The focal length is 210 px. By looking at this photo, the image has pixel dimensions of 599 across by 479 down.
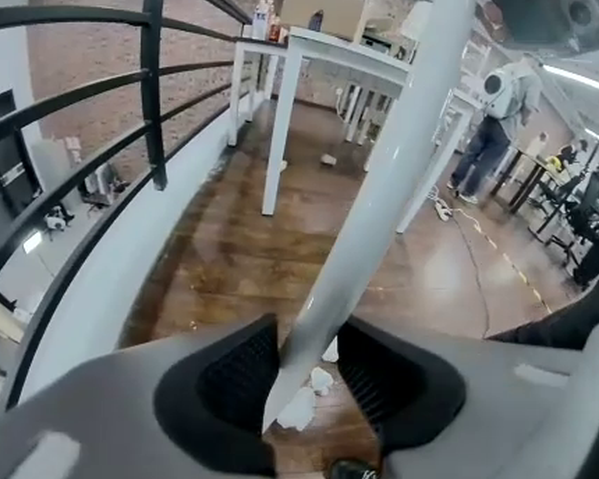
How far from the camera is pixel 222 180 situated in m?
1.130

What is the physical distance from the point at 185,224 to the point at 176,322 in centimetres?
43.4

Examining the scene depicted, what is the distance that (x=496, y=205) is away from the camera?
2052 mm

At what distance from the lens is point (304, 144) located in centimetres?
179.7

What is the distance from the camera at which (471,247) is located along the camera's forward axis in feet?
4.037

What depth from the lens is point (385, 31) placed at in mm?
624

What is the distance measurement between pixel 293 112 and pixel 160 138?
2.428m

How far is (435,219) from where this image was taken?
1363 mm

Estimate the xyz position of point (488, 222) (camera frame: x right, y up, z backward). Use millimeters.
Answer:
(1811, 117, -1612)

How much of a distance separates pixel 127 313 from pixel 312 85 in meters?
3.629

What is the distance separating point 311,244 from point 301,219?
0.167 meters

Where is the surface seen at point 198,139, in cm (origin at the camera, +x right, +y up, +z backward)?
(-64.5, 61.6, -116.4)

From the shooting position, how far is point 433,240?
3.856 feet

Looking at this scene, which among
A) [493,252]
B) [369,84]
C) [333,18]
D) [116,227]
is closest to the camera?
[333,18]

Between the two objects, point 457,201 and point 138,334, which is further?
point 457,201

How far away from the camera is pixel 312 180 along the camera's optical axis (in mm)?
1345

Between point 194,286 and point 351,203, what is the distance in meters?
0.966

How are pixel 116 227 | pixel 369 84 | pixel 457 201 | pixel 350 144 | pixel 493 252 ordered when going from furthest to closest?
pixel 350 144 → pixel 457 201 → pixel 493 252 → pixel 369 84 → pixel 116 227

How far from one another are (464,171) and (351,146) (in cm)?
122.1

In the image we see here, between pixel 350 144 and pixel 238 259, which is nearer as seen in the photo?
pixel 238 259

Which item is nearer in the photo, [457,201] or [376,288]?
[376,288]

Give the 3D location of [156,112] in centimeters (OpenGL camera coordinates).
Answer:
(-51.9, 44.3, -58.7)

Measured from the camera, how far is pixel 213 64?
941mm
